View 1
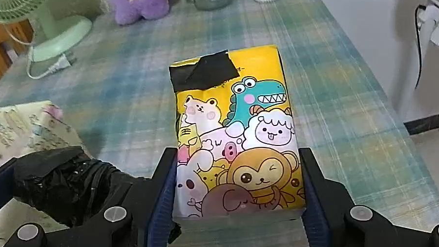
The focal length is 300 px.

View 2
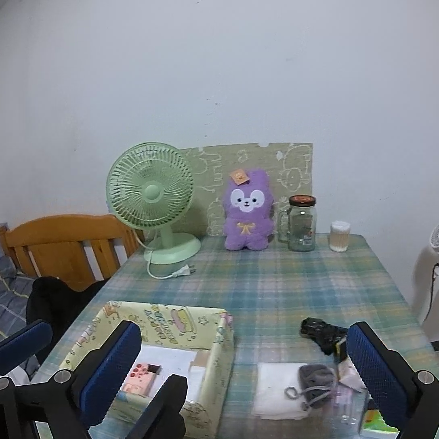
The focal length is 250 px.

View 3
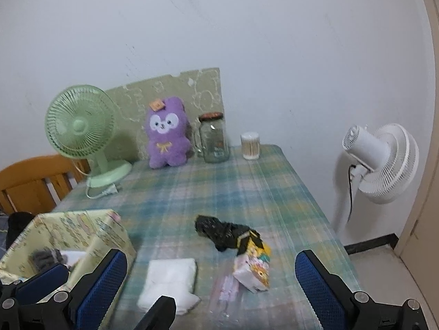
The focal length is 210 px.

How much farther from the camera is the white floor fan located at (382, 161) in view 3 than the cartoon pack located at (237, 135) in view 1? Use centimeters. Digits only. 40.0
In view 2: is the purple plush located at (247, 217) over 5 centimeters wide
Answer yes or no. Yes.
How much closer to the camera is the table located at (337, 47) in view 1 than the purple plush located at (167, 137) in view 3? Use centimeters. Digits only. 19.5
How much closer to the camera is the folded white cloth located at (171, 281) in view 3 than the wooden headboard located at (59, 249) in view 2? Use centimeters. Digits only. 58.8
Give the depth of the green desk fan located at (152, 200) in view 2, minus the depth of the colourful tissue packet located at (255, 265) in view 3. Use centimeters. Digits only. 27.5
